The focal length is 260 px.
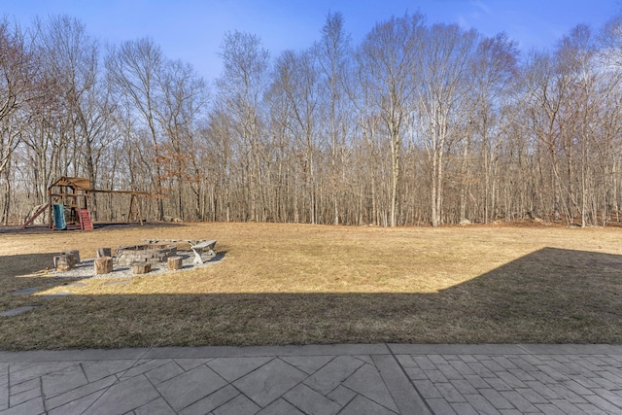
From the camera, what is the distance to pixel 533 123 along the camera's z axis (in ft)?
54.8

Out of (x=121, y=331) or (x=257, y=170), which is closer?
(x=121, y=331)

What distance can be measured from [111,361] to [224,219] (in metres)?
23.4

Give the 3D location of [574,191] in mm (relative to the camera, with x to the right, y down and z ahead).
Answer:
(16770, -988, 16531)

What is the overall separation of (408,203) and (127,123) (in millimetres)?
24427

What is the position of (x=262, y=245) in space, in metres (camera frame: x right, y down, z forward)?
(-1.71, 1.35, 9.23)

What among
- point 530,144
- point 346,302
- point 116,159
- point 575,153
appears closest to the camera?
point 346,302

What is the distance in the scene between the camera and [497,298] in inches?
156

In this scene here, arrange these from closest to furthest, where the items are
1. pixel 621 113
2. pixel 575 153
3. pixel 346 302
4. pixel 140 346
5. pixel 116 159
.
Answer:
1. pixel 140 346
2. pixel 346 302
3. pixel 621 113
4. pixel 575 153
5. pixel 116 159

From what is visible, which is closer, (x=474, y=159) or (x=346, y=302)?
(x=346, y=302)

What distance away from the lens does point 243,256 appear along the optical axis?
728cm

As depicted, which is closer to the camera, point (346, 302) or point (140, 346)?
point (140, 346)

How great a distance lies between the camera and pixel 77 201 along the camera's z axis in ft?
49.5

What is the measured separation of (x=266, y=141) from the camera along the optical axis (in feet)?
69.7

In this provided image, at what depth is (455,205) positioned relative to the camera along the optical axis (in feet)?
66.6

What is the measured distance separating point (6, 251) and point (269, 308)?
998cm

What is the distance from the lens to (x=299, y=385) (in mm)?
1984

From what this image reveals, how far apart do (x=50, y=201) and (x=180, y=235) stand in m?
7.42

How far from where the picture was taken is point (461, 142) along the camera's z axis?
18516mm

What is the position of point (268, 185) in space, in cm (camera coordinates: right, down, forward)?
(-340, -180, 2091)

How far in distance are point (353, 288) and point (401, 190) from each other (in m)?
17.0

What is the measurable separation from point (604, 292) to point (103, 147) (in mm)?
30724

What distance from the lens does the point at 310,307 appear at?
3.60m
